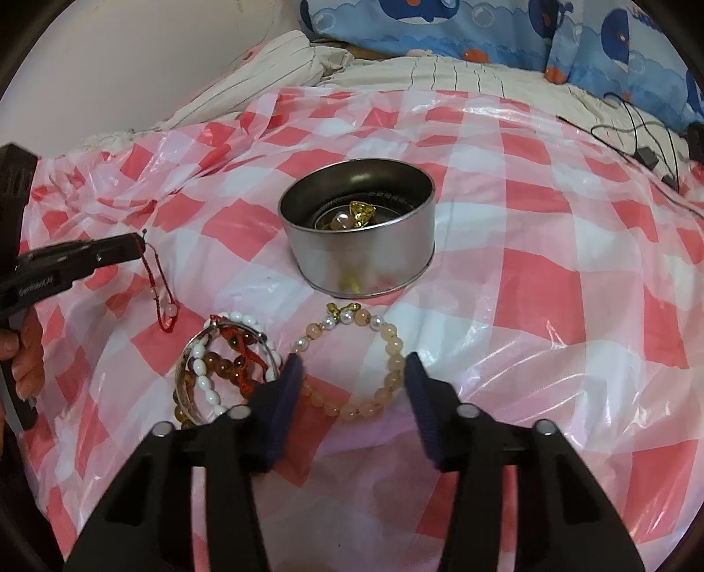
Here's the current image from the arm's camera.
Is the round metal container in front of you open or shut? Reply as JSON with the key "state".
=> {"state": "open"}
Where along the depth axis is the round metal tin seen at 359,233, counting from the camera? Give it in millimetres. A rough figure will do.
=> 127 mm.
I need the actual distance from the round metal tin seen at 359,233 to the spot at pixel 417,261, not the on-screen one. Give it in millimetres. A rough figure will do.
=> 44 mm.
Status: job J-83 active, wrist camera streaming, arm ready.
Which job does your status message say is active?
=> J-83
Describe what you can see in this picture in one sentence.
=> A round metal tin and several beaded bracelets sit on a red and white checked plastic cover, with black gripper jaws in front and a hand holding another black tool with a red cord hanging from it at the left.
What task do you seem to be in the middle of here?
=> Sorting or tidying bracelets
